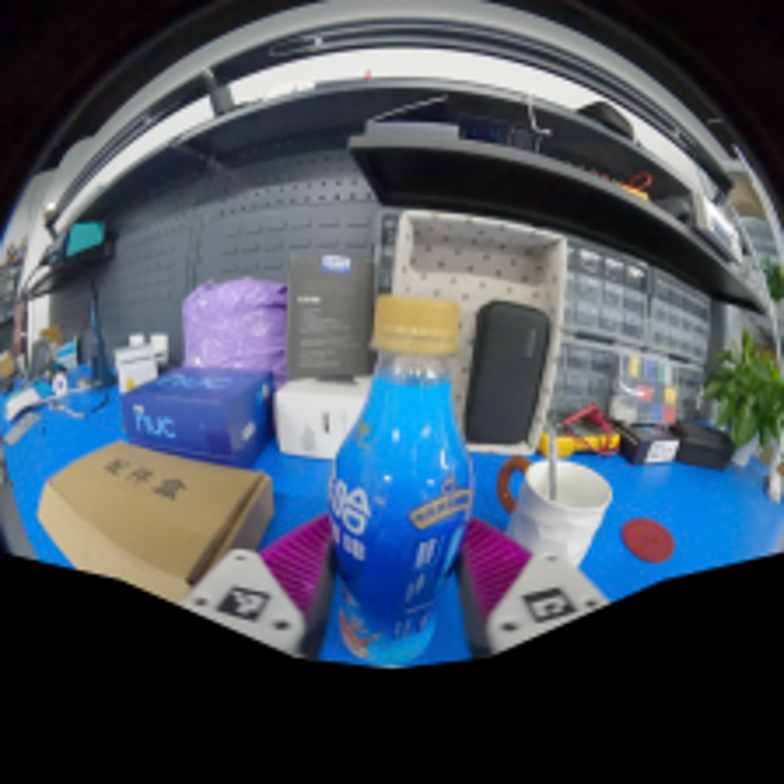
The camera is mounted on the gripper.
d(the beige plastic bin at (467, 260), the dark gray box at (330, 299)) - 23 cm.
